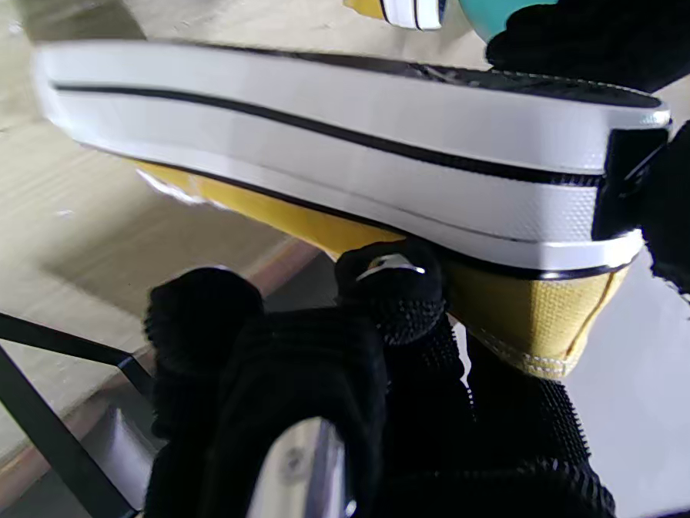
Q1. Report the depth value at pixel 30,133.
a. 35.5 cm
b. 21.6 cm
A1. b

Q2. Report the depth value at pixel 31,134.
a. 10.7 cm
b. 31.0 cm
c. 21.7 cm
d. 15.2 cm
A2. c

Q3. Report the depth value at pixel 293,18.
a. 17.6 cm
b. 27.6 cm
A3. b

